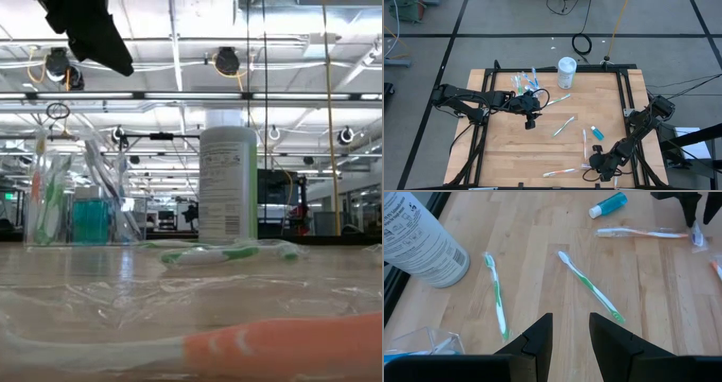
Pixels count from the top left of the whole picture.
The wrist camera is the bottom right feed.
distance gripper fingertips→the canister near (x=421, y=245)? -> The canister near (x=421, y=245) lies roughly 27.6 centimeters from the fingertips.
